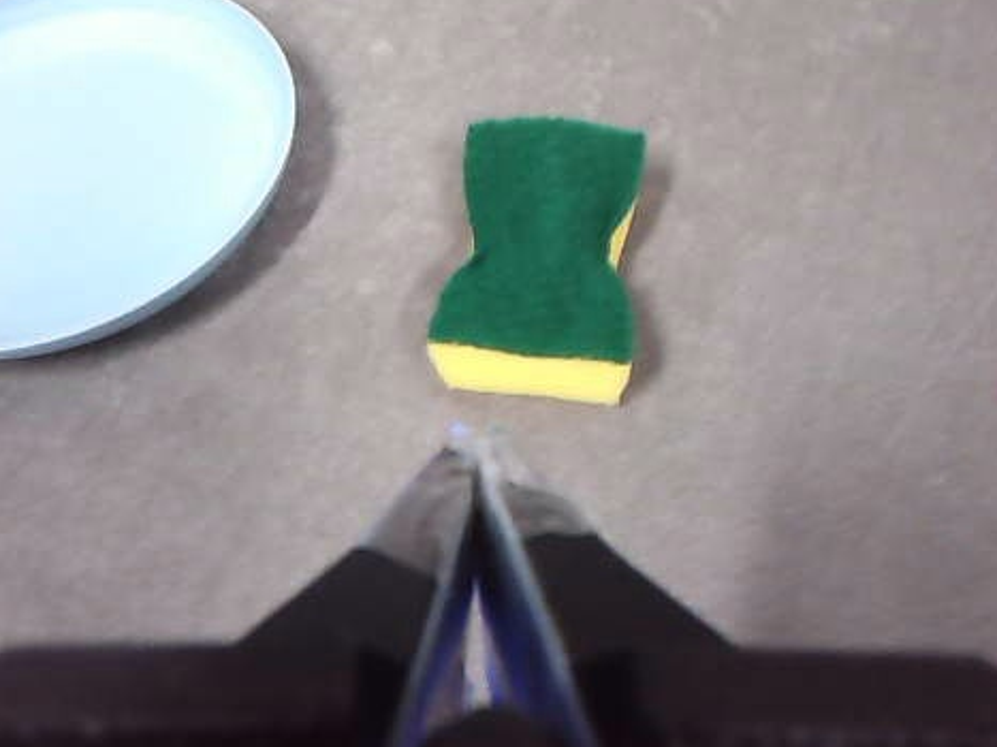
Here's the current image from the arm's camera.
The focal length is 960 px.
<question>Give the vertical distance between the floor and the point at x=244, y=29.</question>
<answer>2 centimetres</answer>
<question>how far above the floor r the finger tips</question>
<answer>17 centimetres</answer>
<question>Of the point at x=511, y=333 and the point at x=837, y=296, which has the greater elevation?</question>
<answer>The point at x=511, y=333</answer>
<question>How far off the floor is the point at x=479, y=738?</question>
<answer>22 centimetres</answer>
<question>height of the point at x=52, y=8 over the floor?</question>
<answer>2 centimetres</answer>
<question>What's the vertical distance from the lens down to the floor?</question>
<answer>30 centimetres</answer>
